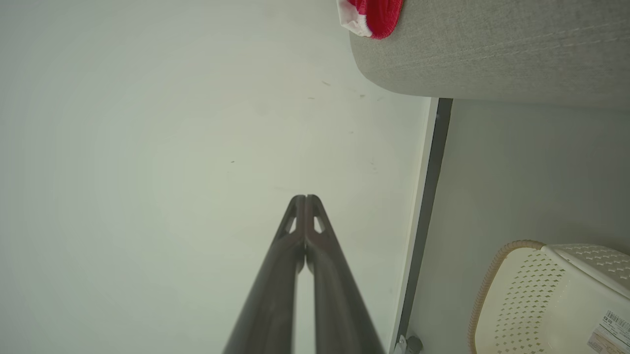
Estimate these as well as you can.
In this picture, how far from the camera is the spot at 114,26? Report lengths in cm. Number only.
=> 47.1
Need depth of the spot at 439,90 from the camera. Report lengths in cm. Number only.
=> 29.6
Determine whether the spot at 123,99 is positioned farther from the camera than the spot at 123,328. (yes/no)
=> No.
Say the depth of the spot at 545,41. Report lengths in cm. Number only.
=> 13.1
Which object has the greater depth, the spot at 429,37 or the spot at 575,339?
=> spot at 575,339
